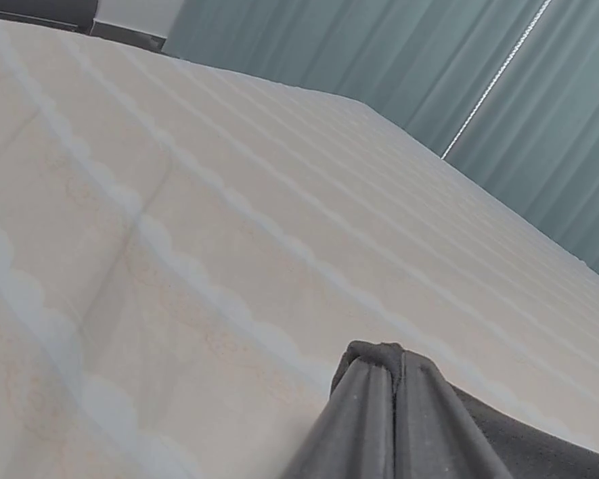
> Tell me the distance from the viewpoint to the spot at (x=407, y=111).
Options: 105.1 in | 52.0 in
52.0 in
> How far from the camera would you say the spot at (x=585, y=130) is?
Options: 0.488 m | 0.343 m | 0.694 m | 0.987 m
0.987 m
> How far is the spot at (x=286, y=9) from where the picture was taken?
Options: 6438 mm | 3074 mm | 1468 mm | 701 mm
1468 mm
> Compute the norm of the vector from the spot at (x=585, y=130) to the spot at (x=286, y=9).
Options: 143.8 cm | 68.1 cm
143.8 cm
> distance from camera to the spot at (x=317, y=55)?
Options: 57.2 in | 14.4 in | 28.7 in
57.2 in
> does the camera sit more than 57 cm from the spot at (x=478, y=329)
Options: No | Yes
No
